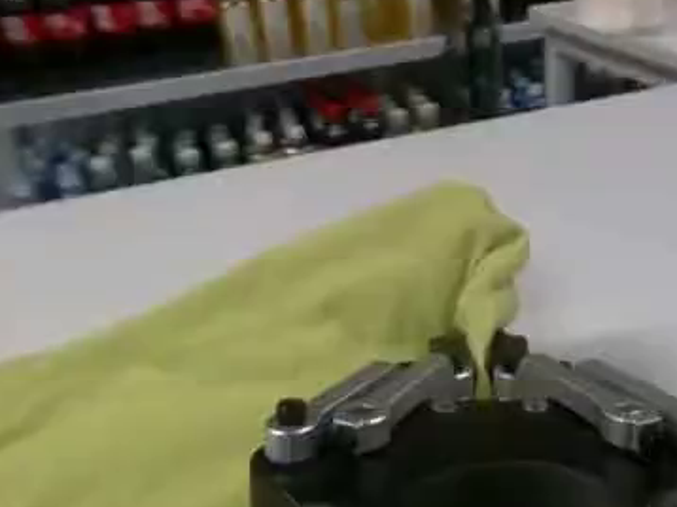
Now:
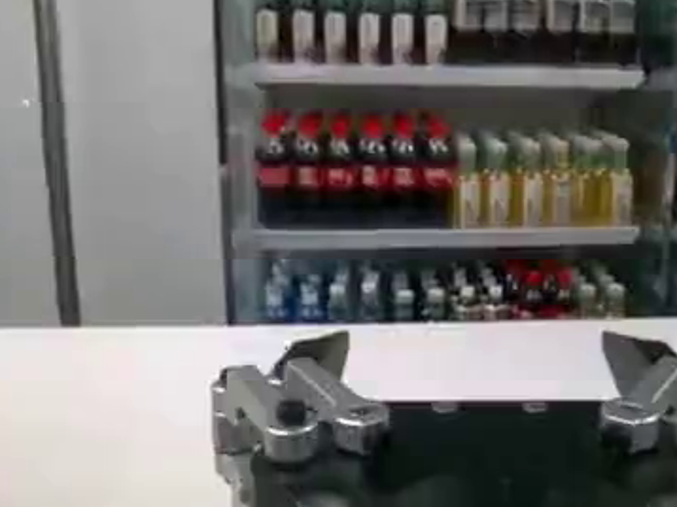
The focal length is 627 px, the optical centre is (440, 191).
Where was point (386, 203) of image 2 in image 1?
[138, 49]
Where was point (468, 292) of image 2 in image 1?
[264, 139]
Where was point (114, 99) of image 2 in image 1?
out of view
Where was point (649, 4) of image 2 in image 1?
out of view
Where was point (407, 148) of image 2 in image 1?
out of view
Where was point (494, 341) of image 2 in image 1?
[198, 201]
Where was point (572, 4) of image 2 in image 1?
out of view
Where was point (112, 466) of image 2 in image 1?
out of view
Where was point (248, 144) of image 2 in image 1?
out of view
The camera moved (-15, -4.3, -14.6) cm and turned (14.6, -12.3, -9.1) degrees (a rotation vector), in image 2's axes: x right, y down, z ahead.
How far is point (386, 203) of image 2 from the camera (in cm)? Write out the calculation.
Same point in image 1: (138, 49)
Lens distortion: small
With the camera's turn undone = (138, 49) rotated by (-14.6, 12.3, 9.1) degrees = (308, 184)
Disparity in x = 308 − 386 = -78 px
Pixels from centre = 308 − 440 = -132 px
Depth = (focal length × move right − pixels from centre × move ahead) ÷ disparity = (627 × (-15) − (-132) × (-14.6)) ÷ (-78) = (-9405 − 1927.2) ÷ (-78) = -11332.2 ÷ (-78) = 145.3 cm
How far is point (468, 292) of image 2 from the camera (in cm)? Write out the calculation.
Same point in image 1: (264, 139)
Lens distortion: small
With the camera's turn undone = (264, 139) rotated by (-14.6, 12.3, 9.1) degrees = (400, 283)
Disparity in x = 400 − 468 = -68 px
Pixels from centre = 400 − 440 = -40 px
Depth = (focal length × move right − pixels from centre × move ahead) ÷ disparity = (627 × (-15) − (-40) × (-14.6)) ÷ (-68) = (-9405 − 584) ÷ (-68) = -9989 ÷ (-68) = 146.9 cm
